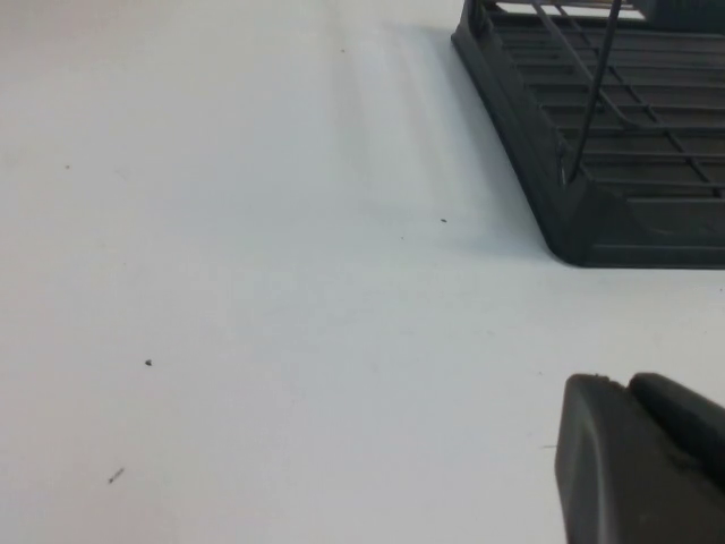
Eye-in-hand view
**Which is closer to the camera if you compare the spot at pixel 357,296 and the spot at pixel 244,494?**
the spot at pixel 244,494

**Tell me the depth offset from the spot at pixel 304,244 to the spot at pixel 84,66.**
6.1 in

**is the spot at pixel 358,498 nearer to camera compared to the spot at pixel 224,195
Answer yes or no.**
yes

**how far away is the spot at pixel 77,457 from the camera in this shot**
10.5 in

**Taking depth into account, what's the distance between the spot at pixel 304,244 and the spot at pixel 357,296?**
2.0 in

**What's the distance between the spot at pixel 77,457 and the spot at pixel 84,66?**
14.1 in

